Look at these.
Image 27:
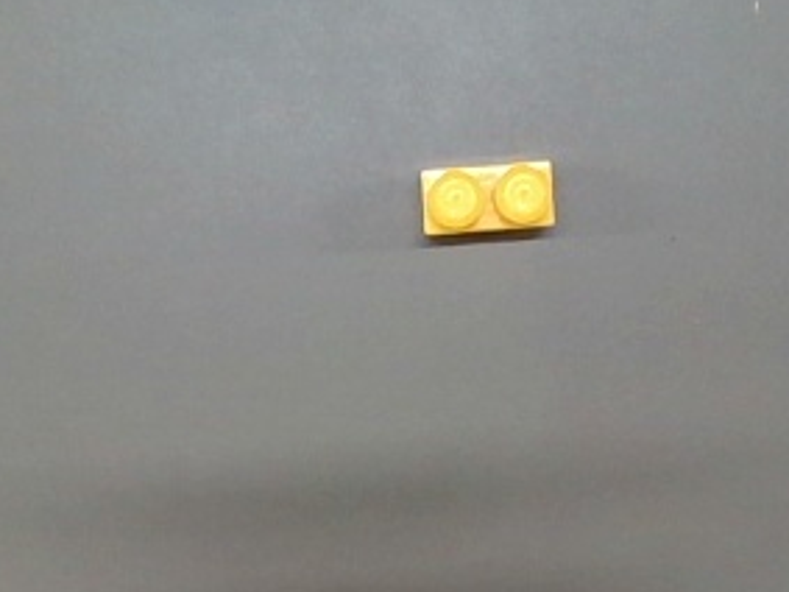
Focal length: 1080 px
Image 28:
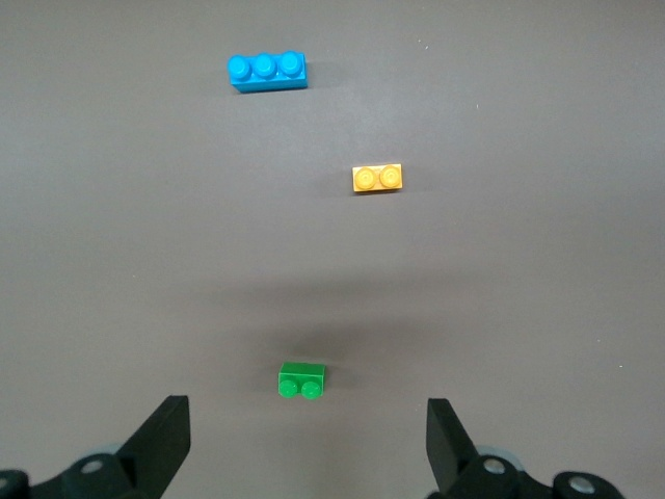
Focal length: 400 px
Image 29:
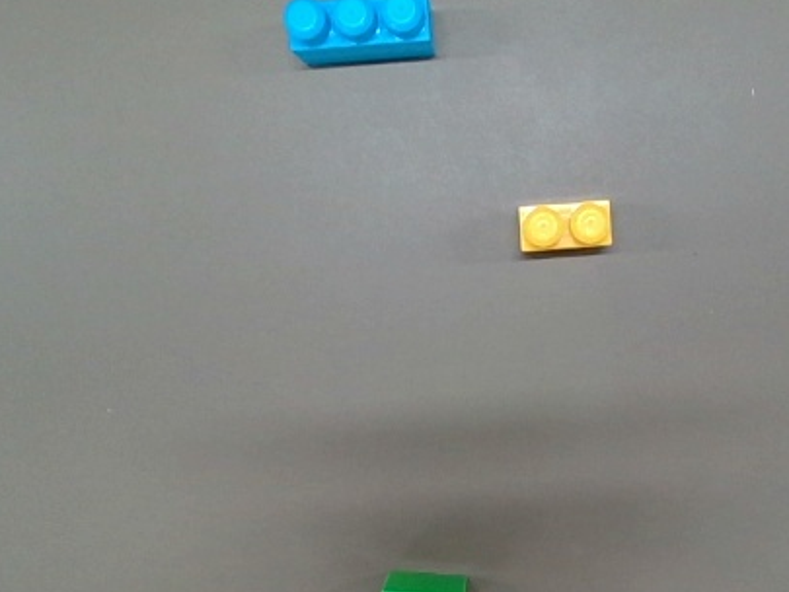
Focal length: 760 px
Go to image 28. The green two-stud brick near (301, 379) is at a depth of fifty-seven centimetres.
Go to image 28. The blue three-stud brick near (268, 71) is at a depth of forty-nine centimetres.
